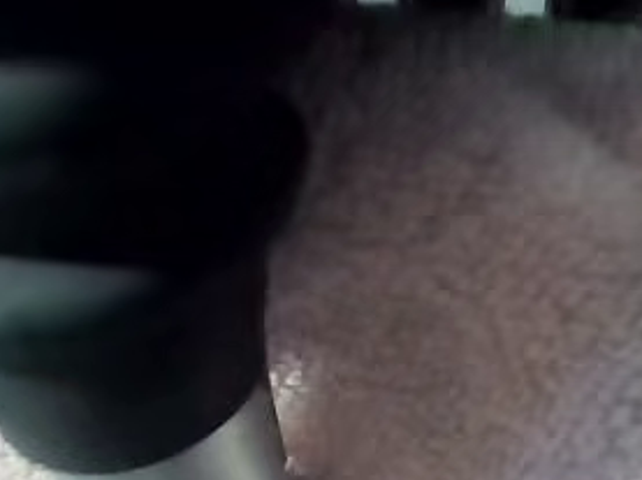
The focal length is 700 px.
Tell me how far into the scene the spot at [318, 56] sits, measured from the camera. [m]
0.102
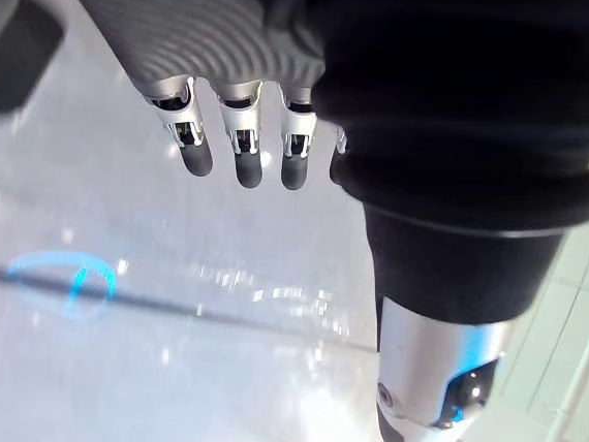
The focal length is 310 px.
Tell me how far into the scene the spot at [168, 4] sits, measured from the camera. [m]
0.067
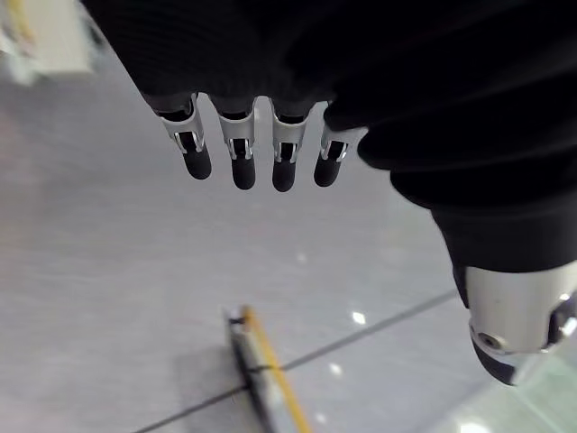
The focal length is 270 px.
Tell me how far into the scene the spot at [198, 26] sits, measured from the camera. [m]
0.051
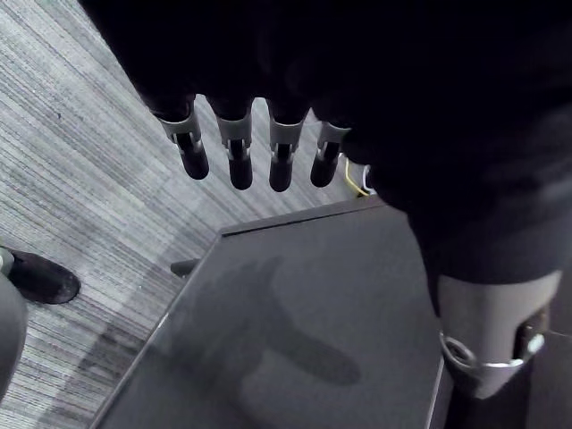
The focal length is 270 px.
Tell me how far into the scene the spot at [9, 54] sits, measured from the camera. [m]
0.432
